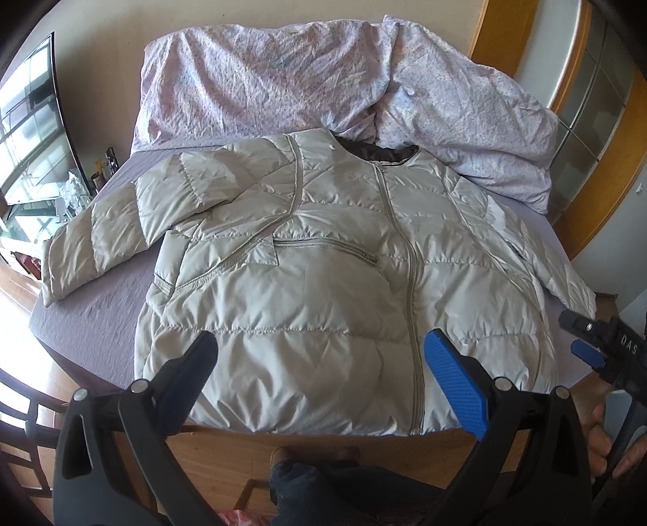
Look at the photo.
Operator: Distance of the spot at pixel (515, 264) from camera < 0.7 meters?
Robot: yes
Operator: Distance of the spot at pixel (317, 471) from camera < 0.44 meters?
Robot: no
Operator: Distance of the spot at pixel (364, 402) from camera < 0.3 meters?
Robot: yes
Operator: Distance of the spot at pixel (306, 463) from camera < 0.45 meters?
Robot: no
Operator: Distance of the spot at pixel (174, 172) from camera < 0.5 meters?
Robot: yes
Operator: Distance of the spot at pixel (206, 183) from camera < 0.7 meters?
Robot: yes
